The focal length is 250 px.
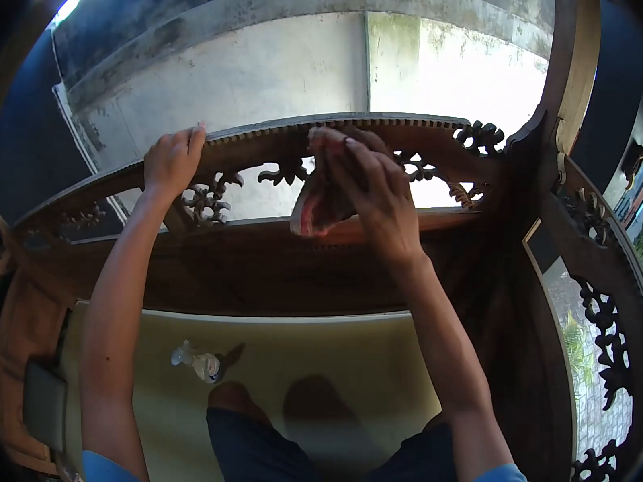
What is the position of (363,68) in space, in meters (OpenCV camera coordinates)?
(0.240, -1.003, 1.157)

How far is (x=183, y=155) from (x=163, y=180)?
4.3cm

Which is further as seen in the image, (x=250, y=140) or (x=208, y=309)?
(x=208, y=309)

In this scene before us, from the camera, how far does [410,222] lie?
1.002 ft

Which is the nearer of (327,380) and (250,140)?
(250,140)

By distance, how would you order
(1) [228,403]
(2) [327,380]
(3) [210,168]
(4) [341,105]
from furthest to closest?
1. (4) [341,105]
2. (2) [327,380]
3. (1) [228,403]
4. (3) [210,168]

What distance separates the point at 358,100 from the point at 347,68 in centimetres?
21.9

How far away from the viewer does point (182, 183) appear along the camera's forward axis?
11.40 inches

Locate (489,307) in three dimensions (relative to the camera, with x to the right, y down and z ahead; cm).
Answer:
(39.5, 15.5, 46.6)

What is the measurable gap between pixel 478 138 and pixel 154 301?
110.3 centimetres

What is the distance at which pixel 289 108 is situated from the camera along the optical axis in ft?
4.593

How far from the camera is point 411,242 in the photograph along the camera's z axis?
0.303 meters

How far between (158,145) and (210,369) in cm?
73.8

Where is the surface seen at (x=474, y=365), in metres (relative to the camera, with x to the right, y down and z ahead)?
(0.202, 0.163, 0.250)

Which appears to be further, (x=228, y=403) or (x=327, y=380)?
(x=327, y=380)

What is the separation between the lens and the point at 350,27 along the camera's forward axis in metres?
0.970

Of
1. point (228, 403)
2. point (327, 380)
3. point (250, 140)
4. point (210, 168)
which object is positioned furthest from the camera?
point (327, 380)

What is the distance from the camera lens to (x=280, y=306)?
733 millimetres

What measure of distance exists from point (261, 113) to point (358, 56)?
71.6 centimetres

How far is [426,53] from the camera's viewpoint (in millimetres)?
1011

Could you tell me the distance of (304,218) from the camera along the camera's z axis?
0.301m

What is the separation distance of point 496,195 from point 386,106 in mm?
1083

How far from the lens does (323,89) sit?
1.302m
